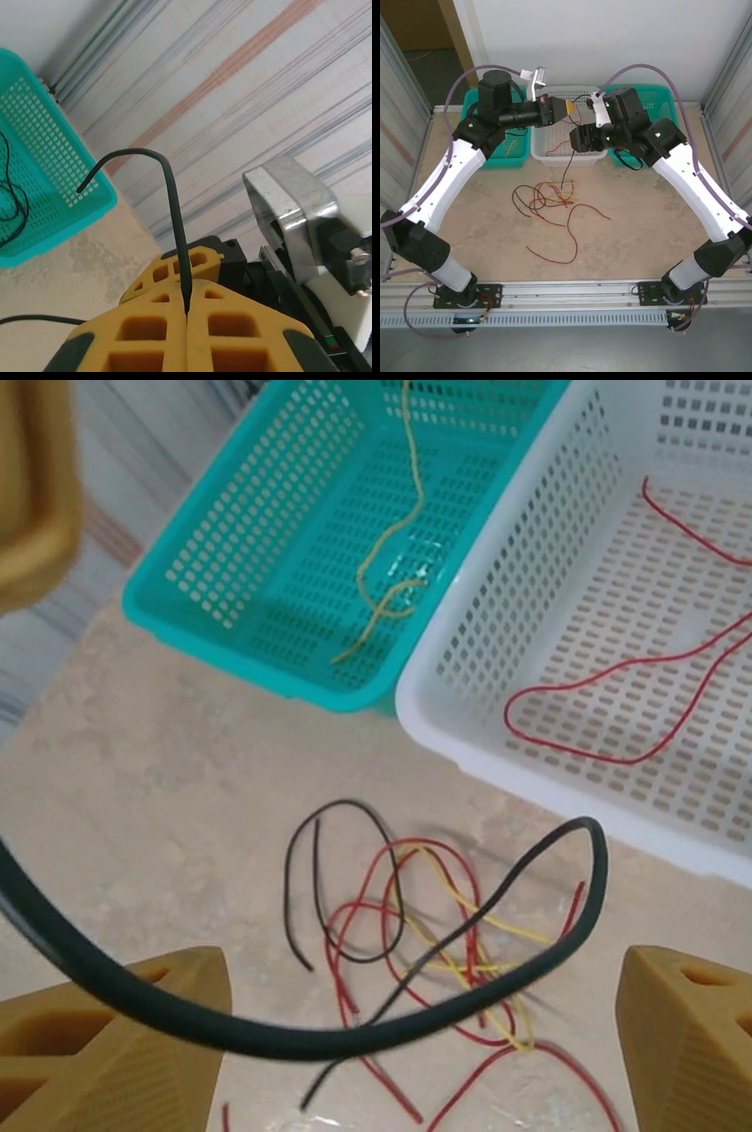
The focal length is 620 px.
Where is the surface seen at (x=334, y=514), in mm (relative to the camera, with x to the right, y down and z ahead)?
(-40, -236, 603)

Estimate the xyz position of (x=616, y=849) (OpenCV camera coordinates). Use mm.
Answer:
(161, 62, 401)

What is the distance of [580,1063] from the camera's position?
36.5 centimetres

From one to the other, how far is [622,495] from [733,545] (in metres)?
0.098

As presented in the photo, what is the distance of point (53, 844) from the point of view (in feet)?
1.904

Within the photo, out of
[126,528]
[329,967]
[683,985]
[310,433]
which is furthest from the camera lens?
[126,528]

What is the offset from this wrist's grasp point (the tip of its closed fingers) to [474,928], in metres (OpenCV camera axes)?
(0.059, 0.084, 0.320)

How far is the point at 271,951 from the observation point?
0.465m

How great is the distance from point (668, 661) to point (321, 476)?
0.375 metres

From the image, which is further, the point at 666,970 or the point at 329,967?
the point at 329,967

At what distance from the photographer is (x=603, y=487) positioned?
473mm

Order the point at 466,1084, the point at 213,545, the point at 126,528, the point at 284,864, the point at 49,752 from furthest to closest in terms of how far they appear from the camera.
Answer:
the point at 126,528
the point at 49,752
the point at 213,545
the point at 284,864
the point at 466,1084

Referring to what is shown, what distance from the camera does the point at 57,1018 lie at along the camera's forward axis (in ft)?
0.249

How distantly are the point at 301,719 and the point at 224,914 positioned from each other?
0.170m

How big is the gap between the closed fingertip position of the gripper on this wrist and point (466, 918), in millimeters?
340

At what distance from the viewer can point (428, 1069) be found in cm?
39.5

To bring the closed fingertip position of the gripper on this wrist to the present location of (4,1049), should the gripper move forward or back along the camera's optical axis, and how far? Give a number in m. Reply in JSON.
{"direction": "back", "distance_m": 0.023}

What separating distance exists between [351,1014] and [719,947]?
9.55 inches

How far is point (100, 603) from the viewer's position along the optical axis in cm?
74.8

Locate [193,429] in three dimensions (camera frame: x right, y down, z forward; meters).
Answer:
(-0.220, -0.395, 0.755)

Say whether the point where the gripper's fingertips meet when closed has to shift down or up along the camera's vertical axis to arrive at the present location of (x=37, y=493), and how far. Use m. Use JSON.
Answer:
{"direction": "up", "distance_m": 0.051}

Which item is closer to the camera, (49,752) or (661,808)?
(661,808)

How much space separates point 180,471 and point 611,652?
588 mm

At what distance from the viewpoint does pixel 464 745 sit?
1.153ft

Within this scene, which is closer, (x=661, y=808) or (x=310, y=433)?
(x=661, y=808)

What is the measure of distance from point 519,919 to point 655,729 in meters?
0.160

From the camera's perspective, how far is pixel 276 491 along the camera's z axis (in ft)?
1.877
